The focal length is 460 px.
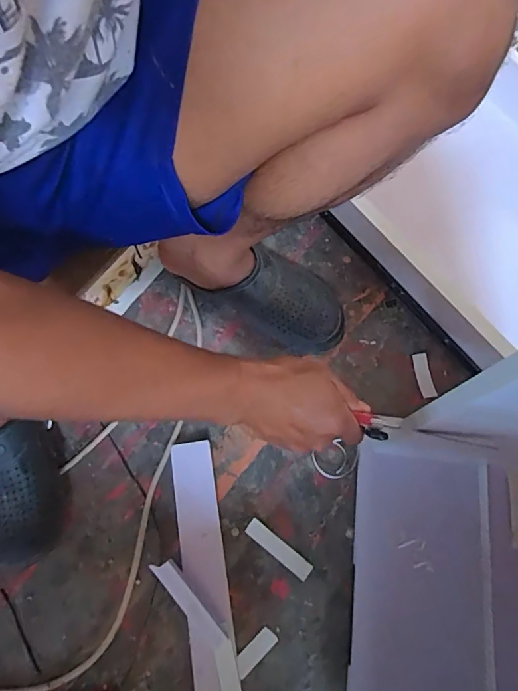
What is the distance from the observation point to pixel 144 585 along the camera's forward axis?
1.701 ft

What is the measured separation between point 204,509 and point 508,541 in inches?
13.67

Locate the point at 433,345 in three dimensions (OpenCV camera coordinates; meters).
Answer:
(0.239, 0.000, 0.628)

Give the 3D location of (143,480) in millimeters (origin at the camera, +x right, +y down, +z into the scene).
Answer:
(-141, 165, 560)

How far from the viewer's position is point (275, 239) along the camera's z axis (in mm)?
685

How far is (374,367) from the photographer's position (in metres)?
0.625

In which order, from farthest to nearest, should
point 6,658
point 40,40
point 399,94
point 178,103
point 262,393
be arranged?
point 6,658 > point 262,393 > point 178,103 > point 399,94 > point 40,40

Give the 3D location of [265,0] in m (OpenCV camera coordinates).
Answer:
(0.004, -0.197, 0.262)

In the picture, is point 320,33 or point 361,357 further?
point 361,357

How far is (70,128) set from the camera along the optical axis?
319 millimetres

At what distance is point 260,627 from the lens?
0.512 m

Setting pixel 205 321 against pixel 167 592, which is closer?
pixel 167 592

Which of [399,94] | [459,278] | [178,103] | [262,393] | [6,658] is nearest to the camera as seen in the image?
[399,94]

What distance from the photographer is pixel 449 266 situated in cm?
71.8

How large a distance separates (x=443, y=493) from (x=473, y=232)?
0.409m

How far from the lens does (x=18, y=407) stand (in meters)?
0.284

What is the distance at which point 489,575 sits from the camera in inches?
20.24

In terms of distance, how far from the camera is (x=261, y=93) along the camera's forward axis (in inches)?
11.22

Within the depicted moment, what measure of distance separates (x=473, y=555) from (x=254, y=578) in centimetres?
25.4

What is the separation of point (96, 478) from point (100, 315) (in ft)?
1.015

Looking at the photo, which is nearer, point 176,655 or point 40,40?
point 40,40

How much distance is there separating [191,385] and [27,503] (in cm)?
27.5

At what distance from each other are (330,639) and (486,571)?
0.192 meters
